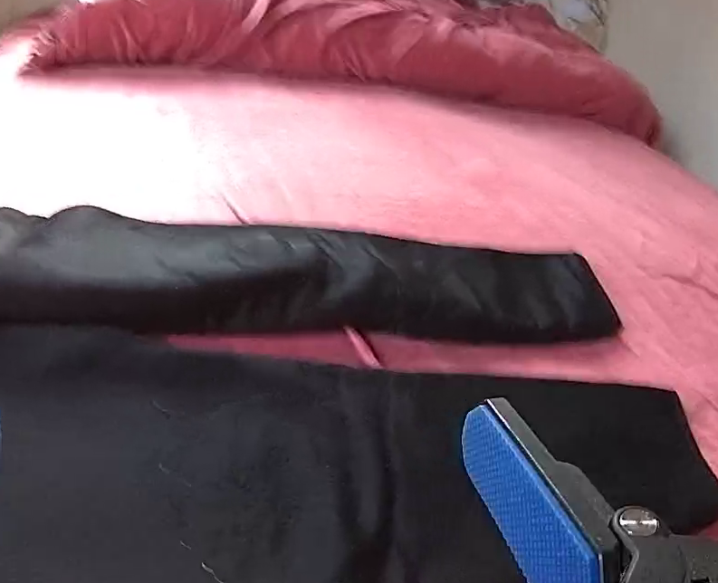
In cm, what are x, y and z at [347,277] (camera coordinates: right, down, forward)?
(-0.9, -1.1, 44.6)

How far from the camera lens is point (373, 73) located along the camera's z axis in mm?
1146

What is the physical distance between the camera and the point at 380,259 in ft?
1.592

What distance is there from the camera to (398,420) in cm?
36.5

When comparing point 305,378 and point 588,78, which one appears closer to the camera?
point 305,378

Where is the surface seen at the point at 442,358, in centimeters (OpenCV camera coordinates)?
(6.8, 5.4, 44.6)

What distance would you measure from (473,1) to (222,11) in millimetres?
1261

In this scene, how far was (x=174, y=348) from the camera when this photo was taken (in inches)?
14.41

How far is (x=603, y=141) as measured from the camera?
124.9 centimetres

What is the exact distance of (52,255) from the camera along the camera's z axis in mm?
384

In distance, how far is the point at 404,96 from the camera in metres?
1.148

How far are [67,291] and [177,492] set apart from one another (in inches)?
6.61

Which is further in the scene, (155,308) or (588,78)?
(588,78)

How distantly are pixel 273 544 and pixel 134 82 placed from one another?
34.88 inches

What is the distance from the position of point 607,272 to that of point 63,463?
2.026 ft

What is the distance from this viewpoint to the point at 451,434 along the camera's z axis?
14.41 inches

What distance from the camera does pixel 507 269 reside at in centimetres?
56.4

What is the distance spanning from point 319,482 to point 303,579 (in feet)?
0.210

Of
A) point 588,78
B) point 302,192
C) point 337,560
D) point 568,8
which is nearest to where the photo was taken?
point 337,560

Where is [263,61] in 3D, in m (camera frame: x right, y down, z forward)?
(-0.183, -0.473, 1.067)

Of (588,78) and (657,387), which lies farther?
(588,78)

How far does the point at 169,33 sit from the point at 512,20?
47.80 inches

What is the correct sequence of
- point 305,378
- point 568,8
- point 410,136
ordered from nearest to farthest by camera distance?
point 305,378, point 410,136, point 568,8
